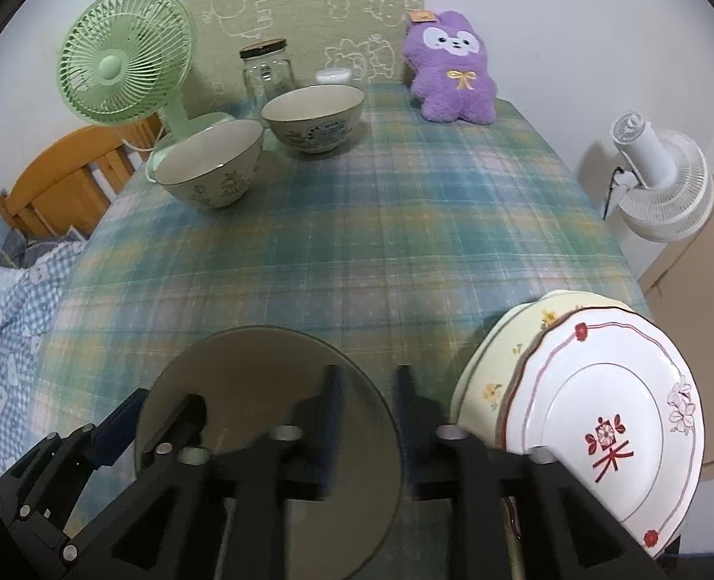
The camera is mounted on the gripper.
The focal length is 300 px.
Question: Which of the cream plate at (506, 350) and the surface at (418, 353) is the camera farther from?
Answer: the surface at (418, 353)

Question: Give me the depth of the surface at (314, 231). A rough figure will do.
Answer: approximately 269 mm

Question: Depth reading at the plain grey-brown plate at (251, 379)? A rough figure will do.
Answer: approximately 149 mm

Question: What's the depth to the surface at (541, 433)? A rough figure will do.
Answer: approximately 130 mm

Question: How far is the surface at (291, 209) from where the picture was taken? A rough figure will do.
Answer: approximately 290 mm

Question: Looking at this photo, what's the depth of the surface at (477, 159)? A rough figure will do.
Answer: approximately 325 mm

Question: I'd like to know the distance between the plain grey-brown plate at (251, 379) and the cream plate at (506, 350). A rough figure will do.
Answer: approximately 140 mm

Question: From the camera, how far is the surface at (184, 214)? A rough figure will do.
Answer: approximately 309 mm

